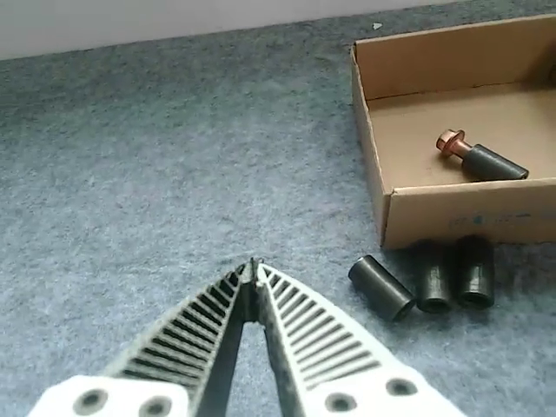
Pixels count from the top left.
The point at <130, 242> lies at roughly 0.27 meters from the camera.
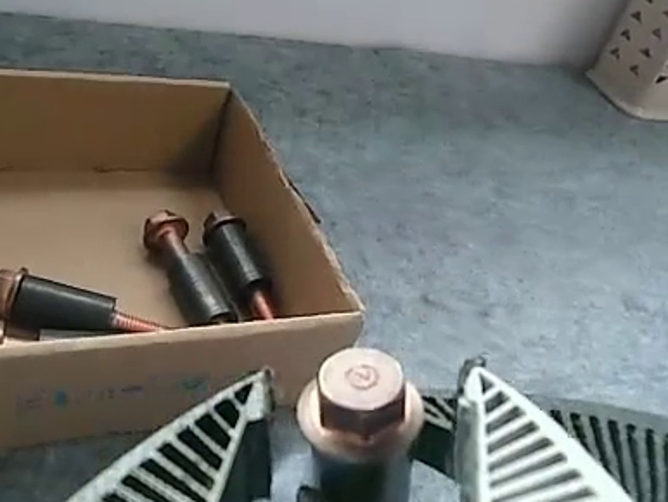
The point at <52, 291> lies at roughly 0.29 meters from the camera.
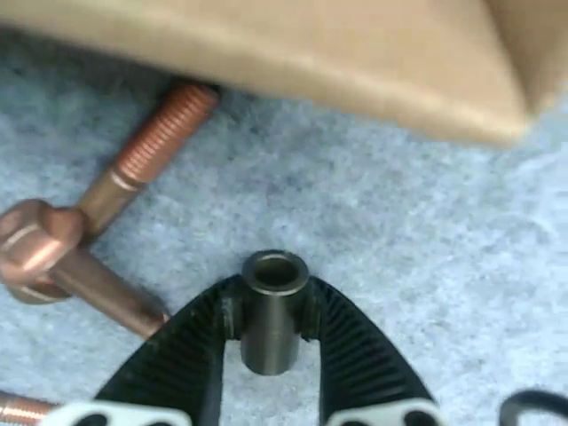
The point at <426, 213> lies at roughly 0.10 meters from the camera.
